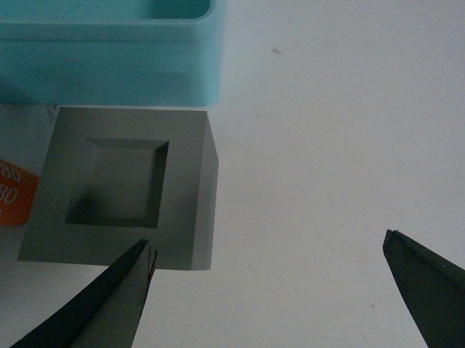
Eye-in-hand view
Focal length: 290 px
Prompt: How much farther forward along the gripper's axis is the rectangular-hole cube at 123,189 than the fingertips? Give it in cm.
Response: 6.7 centimetres

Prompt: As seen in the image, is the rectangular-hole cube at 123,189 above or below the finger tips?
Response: above

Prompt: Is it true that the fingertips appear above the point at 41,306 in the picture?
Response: yes

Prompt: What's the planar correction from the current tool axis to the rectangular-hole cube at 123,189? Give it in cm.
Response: left by 7.3 centimetres; down by 2.1 centimetres

